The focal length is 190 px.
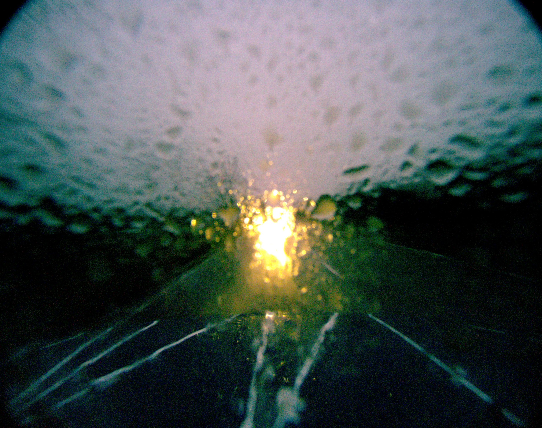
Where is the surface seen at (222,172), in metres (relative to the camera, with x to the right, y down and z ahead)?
(-6.05, -5.15, 24.11)

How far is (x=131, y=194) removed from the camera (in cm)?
1379

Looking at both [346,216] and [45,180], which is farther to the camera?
[346,216]

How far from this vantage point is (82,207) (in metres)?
6.95

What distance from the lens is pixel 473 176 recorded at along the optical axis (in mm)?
10281

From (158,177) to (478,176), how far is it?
2059cm

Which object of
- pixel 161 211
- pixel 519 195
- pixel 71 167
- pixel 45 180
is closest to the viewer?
pixel 45 180

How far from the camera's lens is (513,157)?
29.9 ft

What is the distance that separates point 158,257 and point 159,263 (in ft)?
2.30

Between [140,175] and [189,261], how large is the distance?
925cm

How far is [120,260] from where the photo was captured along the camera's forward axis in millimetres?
8029

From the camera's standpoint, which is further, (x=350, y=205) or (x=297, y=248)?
(x=350, y=205)

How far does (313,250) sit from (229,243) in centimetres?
568

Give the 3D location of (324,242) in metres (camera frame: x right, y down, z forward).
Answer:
(2.99, 1.61, 10.78)

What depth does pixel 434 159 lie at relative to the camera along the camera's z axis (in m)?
14.6

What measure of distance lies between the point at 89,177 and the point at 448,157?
71.9 ft

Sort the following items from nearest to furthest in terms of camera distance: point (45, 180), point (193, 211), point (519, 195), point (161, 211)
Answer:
1. point (45, 180)
2. point (519, 195)
3. point (161, 211)
4. point (193, 211)

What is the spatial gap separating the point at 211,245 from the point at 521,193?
14.3 meters

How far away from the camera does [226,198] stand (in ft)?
81.6

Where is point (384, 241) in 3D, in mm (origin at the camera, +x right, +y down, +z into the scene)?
(6422, 1539, 10825)

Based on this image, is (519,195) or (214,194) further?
(214,194)

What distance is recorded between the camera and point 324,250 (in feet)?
28.2

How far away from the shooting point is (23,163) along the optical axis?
5795 millimetres
